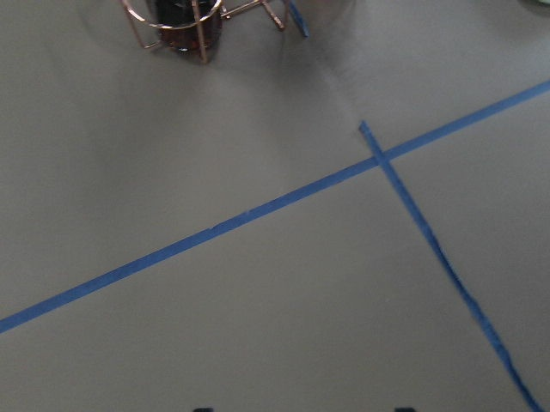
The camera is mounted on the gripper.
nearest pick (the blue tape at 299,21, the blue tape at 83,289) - the blue tape at 83,289
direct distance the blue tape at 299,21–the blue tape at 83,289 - 13 inches
